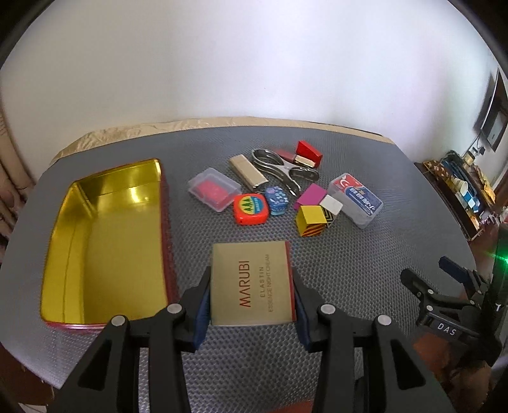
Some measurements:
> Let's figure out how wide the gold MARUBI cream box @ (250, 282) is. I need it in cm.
approximately 3.9 cm
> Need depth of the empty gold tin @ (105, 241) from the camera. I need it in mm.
approximately 236 mm
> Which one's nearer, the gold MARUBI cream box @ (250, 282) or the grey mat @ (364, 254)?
the gold MARUBI cream box
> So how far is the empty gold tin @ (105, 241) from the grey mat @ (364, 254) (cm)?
approximately 40.1 cm
